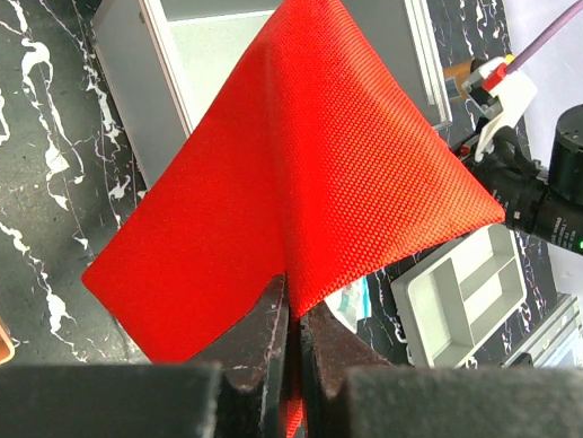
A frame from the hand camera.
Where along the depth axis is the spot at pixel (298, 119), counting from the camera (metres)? Around 0.133 metres.
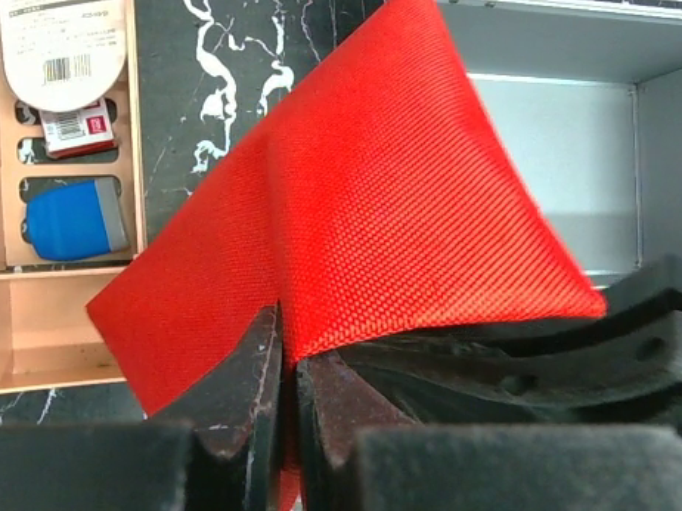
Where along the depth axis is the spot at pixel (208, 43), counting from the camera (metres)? Around 0.368 metres.
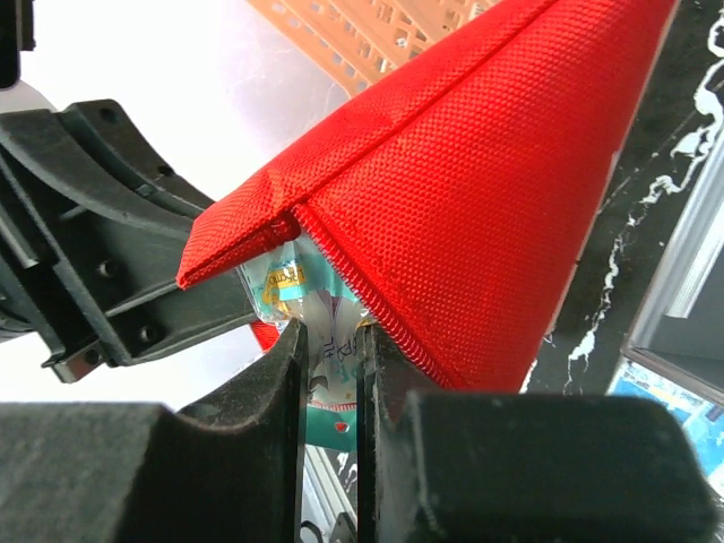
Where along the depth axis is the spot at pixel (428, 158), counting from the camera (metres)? Around 0.103 metres.
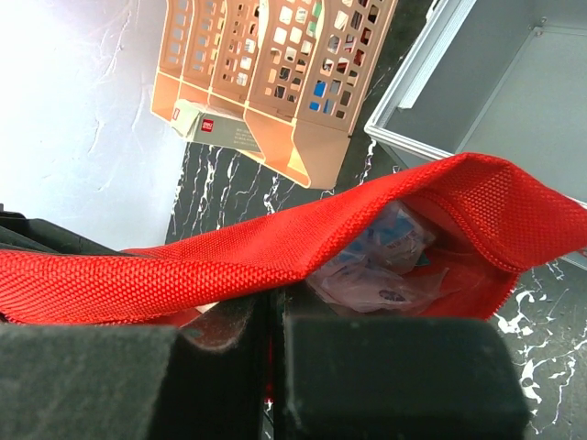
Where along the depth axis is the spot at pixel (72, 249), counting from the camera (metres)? Around 0.161 metres.
